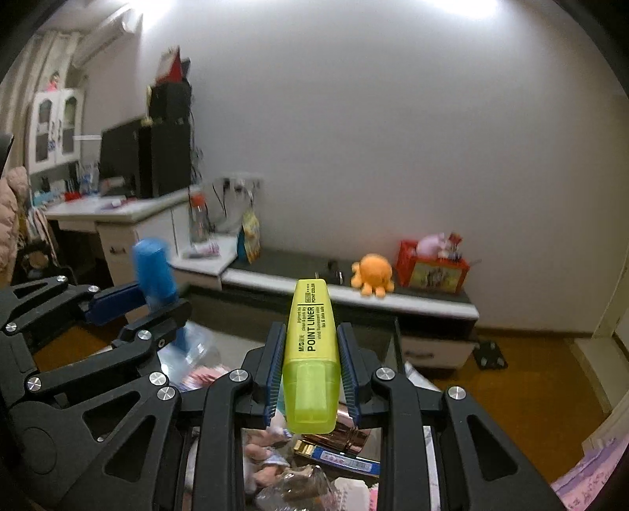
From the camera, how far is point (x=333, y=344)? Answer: 10.5cm
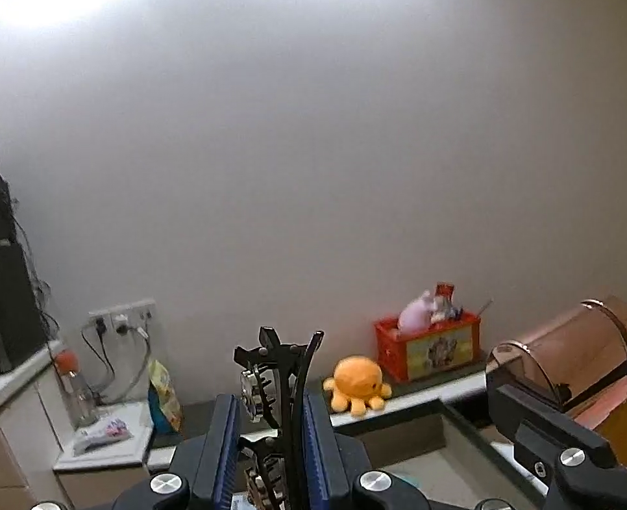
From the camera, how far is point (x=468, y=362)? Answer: 126.0cm
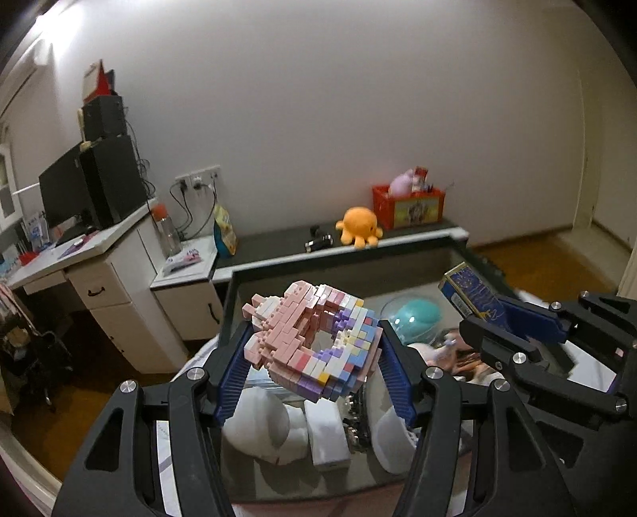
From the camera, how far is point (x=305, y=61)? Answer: 84.2cm
